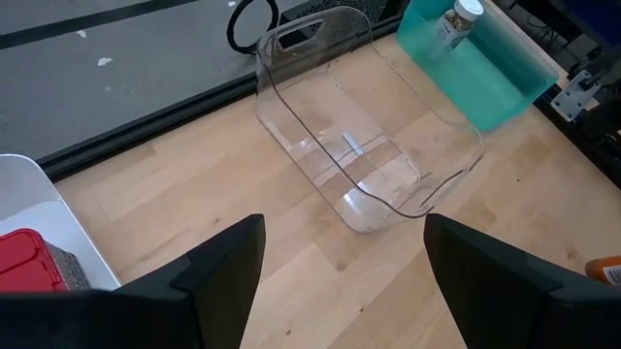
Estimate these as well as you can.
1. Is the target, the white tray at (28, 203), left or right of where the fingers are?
left
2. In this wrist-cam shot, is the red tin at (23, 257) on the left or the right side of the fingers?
left
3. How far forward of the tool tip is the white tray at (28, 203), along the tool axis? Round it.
17 cm
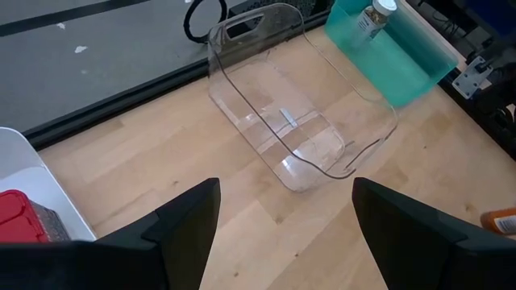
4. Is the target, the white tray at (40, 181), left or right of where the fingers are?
left
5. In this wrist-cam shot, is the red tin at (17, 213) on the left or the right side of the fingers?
left
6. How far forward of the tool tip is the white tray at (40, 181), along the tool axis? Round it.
17 cm
